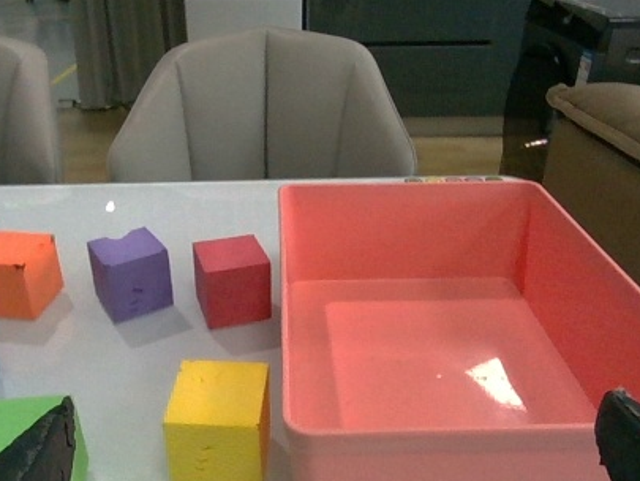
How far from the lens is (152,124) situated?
0.986 metres

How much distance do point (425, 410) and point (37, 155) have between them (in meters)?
0.770

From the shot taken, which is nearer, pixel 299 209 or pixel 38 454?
pixel 38 454

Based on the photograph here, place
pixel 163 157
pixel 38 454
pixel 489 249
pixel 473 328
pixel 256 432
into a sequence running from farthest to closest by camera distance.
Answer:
pixel 163 157 > pixel 489 249 > pixel 473 328 > pixel 256 432 > pixel 38 454

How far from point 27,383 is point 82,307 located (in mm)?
113

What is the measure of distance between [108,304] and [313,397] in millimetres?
216

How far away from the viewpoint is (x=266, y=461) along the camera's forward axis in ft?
1.365

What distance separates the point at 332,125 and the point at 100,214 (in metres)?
0.433

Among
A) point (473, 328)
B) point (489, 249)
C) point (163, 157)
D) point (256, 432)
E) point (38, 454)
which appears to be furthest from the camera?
point (163, 157)

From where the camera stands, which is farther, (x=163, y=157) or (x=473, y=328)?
(x=163, y=157)

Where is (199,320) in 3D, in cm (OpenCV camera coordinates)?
(-11.2, 7.4, 57.6)

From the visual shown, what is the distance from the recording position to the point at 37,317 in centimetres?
56.6

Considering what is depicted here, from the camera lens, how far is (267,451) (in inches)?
16.97

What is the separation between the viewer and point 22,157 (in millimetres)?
981

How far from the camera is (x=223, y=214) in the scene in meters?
0.782

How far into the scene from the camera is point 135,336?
549 millimetres

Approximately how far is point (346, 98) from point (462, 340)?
583 mm

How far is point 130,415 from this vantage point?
0.460 m

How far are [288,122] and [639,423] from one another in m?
1.000

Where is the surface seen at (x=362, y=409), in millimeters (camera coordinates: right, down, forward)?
(32, 128, 477)

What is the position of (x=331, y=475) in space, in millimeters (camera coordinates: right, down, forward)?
(6, 123, 326)

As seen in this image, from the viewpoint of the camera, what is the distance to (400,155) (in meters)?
0.993

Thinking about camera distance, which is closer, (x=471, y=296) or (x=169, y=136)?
(x=471, y=296)
